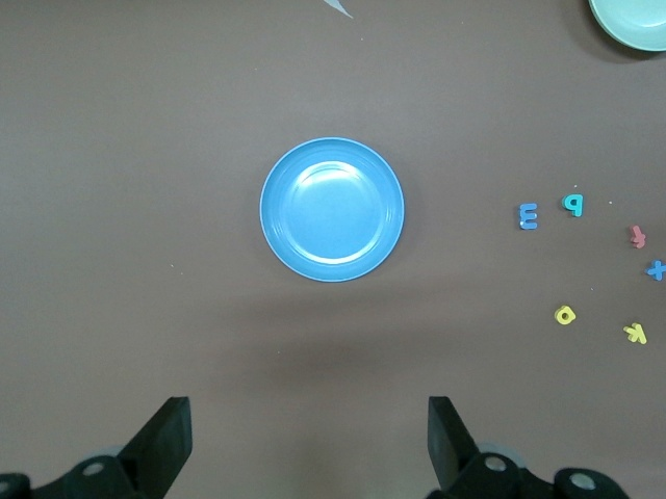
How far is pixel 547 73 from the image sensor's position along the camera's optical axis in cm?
55.3

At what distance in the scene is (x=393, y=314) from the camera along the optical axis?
0.596m

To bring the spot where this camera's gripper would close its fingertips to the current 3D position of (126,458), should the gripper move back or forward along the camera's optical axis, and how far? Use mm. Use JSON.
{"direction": "back", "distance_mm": 51}

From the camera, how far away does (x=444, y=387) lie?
611 millimetres

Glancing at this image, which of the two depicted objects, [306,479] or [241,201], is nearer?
[241,201]

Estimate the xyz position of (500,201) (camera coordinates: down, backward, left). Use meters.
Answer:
(-0.076, -0.576, -0.235)

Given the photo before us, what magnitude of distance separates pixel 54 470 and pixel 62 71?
1.971 feet

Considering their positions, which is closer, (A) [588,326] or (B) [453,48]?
(B) [453,48]

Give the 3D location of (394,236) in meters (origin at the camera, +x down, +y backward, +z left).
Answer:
(-0.024, -0.560, -0.081)

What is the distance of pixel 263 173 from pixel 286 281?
0.519ft

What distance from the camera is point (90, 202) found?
57.5cm

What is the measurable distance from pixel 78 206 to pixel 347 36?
0.449 meters

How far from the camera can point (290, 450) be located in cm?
62.4

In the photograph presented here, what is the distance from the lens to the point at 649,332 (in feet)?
1.968

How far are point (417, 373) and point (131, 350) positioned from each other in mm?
433

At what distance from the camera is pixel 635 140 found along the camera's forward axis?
56.5cm

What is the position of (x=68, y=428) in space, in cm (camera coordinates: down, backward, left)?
(27.1, -61.9, 41.5)

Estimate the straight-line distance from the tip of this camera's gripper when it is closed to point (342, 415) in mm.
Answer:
489

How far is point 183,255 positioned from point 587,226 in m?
0.587

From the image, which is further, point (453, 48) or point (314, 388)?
point (314, 388)

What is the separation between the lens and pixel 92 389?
61.2 cm

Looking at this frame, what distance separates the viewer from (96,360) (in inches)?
23.85

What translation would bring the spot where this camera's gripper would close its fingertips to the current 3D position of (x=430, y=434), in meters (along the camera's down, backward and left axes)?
(0.004, 0.017, -0.045)

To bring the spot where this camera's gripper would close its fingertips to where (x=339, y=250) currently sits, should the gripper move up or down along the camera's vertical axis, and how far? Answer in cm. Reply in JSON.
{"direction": "up", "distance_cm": 6.8}

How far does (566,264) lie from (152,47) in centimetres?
66.2
